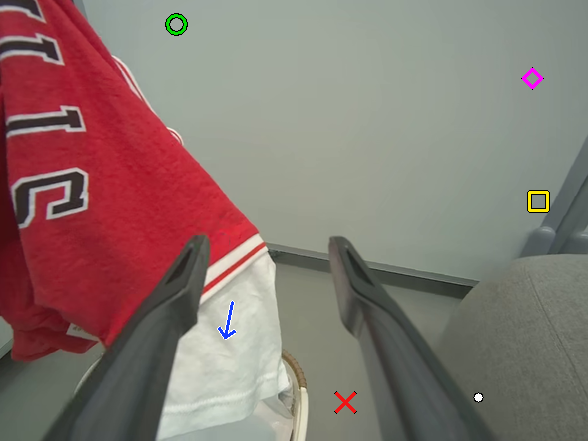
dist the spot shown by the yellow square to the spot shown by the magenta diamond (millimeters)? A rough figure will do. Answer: 221 millimeters
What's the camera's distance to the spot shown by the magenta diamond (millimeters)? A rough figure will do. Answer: 488 millimeters
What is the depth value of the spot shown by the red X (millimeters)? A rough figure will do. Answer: 529 millimeters
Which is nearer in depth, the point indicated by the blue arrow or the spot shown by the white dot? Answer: the point indicated by the blue arrow
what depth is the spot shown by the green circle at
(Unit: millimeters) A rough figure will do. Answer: 540 millimeters
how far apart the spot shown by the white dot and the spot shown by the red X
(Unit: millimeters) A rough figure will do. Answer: 267 millimeters
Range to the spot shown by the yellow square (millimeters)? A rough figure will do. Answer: 584 millimeters
